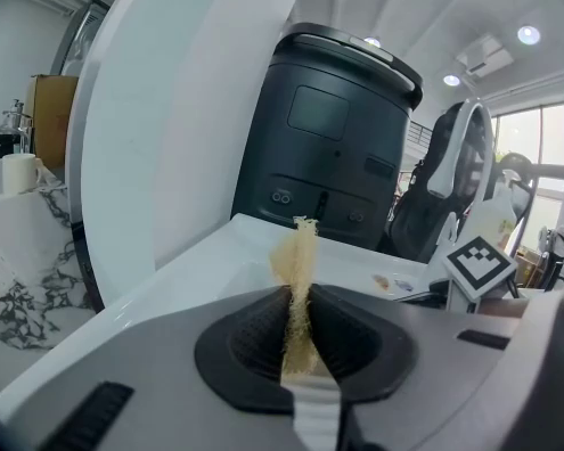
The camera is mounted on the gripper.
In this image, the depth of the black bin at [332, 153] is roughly 0.42 m.
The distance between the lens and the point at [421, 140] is 4.55 m.
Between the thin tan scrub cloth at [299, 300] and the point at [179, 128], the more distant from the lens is the point at [179, 128].
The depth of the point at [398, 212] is 0.65 m.
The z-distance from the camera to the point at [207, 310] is 0.08 m.
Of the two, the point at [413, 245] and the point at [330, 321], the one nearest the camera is the point at [330, 321].
